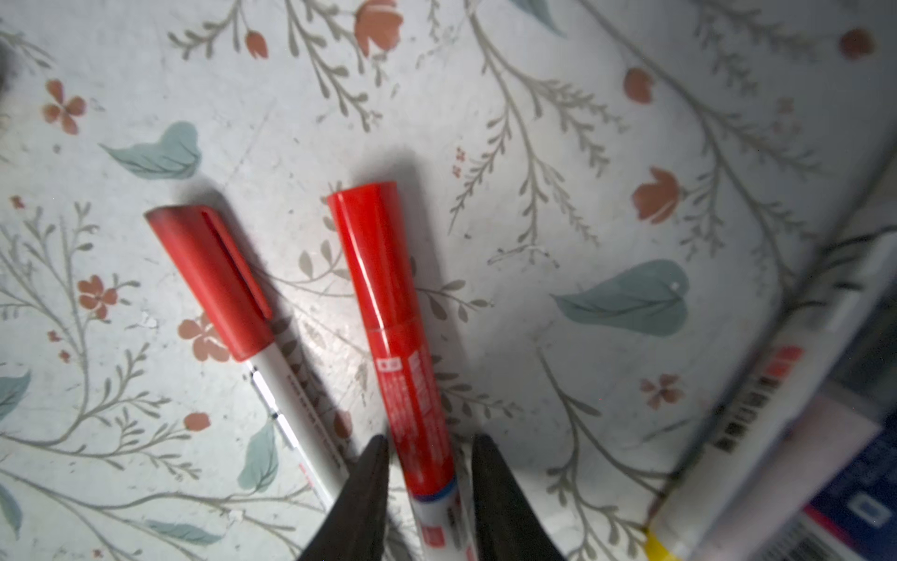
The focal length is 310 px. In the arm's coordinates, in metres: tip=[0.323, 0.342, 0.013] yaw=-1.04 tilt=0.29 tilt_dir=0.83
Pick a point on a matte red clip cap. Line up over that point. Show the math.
Matte red clip cap: pixel (208, 277)
Going straight down, the gripper lands at: (428, 453)
Offset right in the picture: about -0.054 m
Offset up in the picture: about 0.052 m
Picture right, in the arm's axes = (cos(yaw), sin(yaw)) = (cos(-1.04), sin(-1.04)) = (0.506, -0.862)
Picture up, in the arm's axes = (-sin(yaw), cos(yaw)) = (0.862, 0.506)
Move = offset right * picture right + offset up * picture up = -0.054 * (0.506, -0.862) + 0.052 * (0.862, 0.506) = (0.017, 0.073) m
Goal = tip + move = (0.323, 0.342) + (0.017, 0.073) = (0.340, 0.415) m
Length of the move = sqrt(0.017^2 + 0.073^2) = 0.075 m
Lined up before the move (within 0.02 m)? 0.075 >= 0.02, so no
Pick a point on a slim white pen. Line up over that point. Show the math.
Slim white pen: pixel (286, 427)
Going straight down, the gripper lands at: (428, 453)
Offset right in the picture: about -0.039 m
Offset up in the picture: about 0.012 m
Picture right, in the arm's axes = (cos(yaw), sin(yaw)) = (cos(-1.04), sin(-1.04)) = (0.506, -0.862)
Picture up, in the arm's axes = (-sin(yaw), cos(yaw)) = (0.862, 0.506)
Move = offset right * picture right + offset up * picture up = -0.039 * (0.506, -0.862) + 0.012 * (0.862, 0.506) = (-0.009, 0.040) m
Goal = tip + move = (0.323, 0.342) + (-0.009, 0.040) = (0.314, 0.382) m
Length of the move = sqrt((-0.009)^2 + 0.040^2) = 0.041 m
Lined up before the move (within 0.02 m)? 0.041 >= 0.02, so no
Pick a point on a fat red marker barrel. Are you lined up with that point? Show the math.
Fat red marker barrel: pixel (417, 398)
Going straight down, the gripper lands at: (428, 453)
Offset right in the picture: about -0.002 m
Offset up in the picture: about 0.023 m
Picture right, in the arm's axes = (cos(yaw), sin(yaw)) = (cos(-1.04), sin(-1.04)) = (0.506, -0.862)
Picture up, in the arm's axes = (-sin(yaw), cos(yaw)) = (0.862, 0.506)
Move = offset right * picture right + offset up * picture up = -0.002 * (0.506, -0.862) + 0.023 * (0.862, 0.506) = (0.019, 0.013) m
Goal = tip + move = (0.323, 0.342) + (0.019, 0.013) = (0.342, 0.355) m
Length of the move = sqrt(0.019^2 + 0.013^2) = 0.023 m
Lined up (within 0.02 m)? 0.023 >= 0.02, so no
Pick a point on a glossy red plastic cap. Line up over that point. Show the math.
Glossy red plastic cap: pixel (369, 253)
Going straight down, the gripper lands at: (428, 453)
Offset right in the picture: about -0.012 m
Offset up in the picture: about 0.058 m
Picture right, in the arm's axes = (cos(yaw), sin(yaw)) = (cos(-1.04), sin(-1.04)) = (0.506, -0.862)
Picture up, in the arm's axes = (-sin(yaw), cos(yaw)) = (0.862, 0.506)
Move = offset right * picture right + offset up * picture up = -0.012 * (0.506, -0.862) + 0.058 * (0.862, 0.506) = (0.044, 0.040) m
Goal = tip + move = (0.323, 0.342) + (0.044, 0.040) = (0.367, 0.382) m
Length of the move = sqrt(0.044^2 + 0.040^2) = 0.059 m
Lined up before the move (within 0.02 m)? 0.059 >= 0.02, so no
